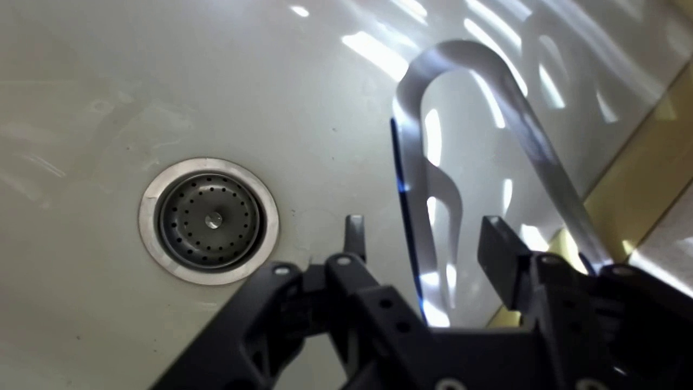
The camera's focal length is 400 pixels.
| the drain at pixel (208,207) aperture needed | 11.0 centimetres |
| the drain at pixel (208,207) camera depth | 32.6 centimetres |
